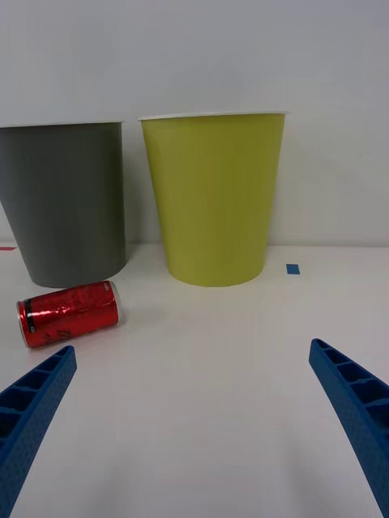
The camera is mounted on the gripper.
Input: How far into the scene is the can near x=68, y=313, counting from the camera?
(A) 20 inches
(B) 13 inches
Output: (B)
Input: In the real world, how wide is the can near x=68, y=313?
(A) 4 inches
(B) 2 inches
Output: (B)
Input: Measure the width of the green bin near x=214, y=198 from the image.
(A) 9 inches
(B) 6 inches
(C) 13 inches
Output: (B)
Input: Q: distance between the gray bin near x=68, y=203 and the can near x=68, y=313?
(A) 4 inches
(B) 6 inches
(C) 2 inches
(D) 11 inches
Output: (B)
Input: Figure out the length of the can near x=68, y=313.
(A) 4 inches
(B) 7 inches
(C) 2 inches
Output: (A)
